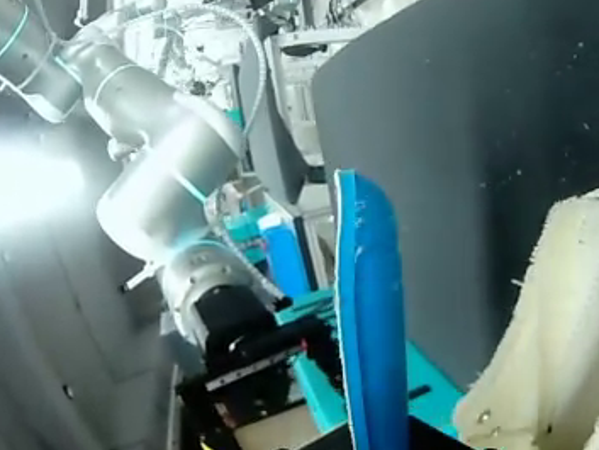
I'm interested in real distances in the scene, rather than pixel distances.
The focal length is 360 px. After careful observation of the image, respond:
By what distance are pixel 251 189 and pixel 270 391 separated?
5085 millimetres

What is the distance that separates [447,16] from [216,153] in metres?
0.254

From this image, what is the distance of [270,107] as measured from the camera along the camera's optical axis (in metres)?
1.189

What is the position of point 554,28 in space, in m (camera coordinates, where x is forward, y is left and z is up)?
(0.141, -0.127, 0.120)

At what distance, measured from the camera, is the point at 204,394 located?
0.785 feet

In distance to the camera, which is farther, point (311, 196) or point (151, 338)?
point (151, 338)

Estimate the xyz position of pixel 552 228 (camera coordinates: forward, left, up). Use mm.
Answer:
(131, -110, 3)

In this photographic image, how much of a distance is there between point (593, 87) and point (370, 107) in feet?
0.955

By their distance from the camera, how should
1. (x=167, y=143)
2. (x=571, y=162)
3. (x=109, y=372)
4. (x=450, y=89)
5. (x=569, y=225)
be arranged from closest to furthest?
(x=569, y=225) < (x=571, y=162) < (x=450, y=89) < (x=167, y=143) < (x=109, y=372)

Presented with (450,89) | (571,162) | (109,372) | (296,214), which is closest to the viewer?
(571,162)

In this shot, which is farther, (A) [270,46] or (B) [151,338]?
(B) [151,338]

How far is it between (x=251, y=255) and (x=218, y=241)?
1561 millimetres

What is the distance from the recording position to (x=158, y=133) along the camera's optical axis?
35.3 cm

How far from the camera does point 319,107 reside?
601mm

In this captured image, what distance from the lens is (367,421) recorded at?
7.0cm

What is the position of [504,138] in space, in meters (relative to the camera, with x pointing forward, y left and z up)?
(0.208, -0.132, 0.064)

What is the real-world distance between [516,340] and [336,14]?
244.1cm

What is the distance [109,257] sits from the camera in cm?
453.6

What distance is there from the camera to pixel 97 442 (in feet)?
8.419

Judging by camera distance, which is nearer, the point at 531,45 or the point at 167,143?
the point at 531,45

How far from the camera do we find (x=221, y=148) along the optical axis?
372mm

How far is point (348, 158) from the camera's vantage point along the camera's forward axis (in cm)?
52.5

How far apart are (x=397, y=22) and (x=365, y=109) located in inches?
5.35
